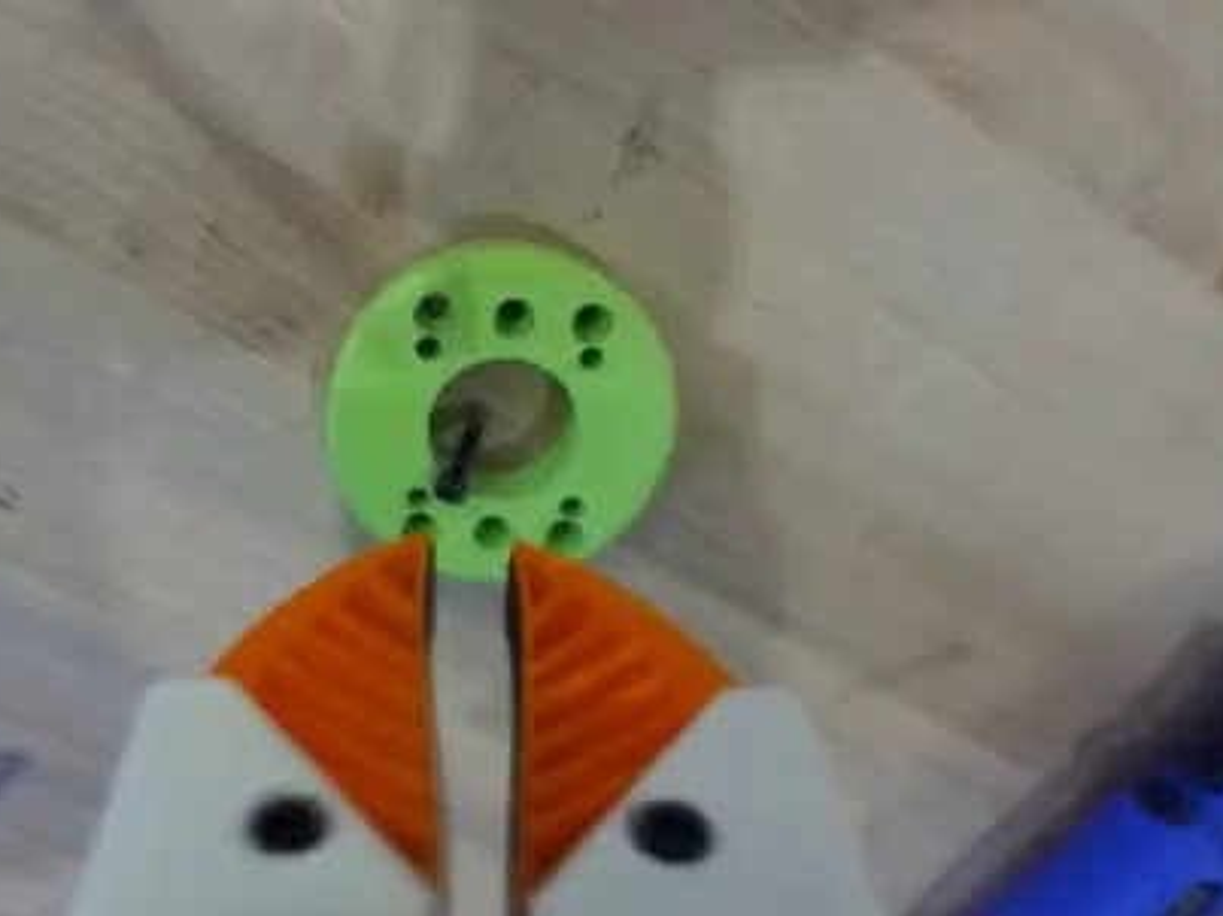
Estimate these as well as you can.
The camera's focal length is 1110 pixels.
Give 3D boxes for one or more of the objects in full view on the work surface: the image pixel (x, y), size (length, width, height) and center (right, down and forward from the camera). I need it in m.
1. green round disc: [453, 310]; [0.084, 0.083, 0.020]; [-0.029, -0.014, 0.284] m

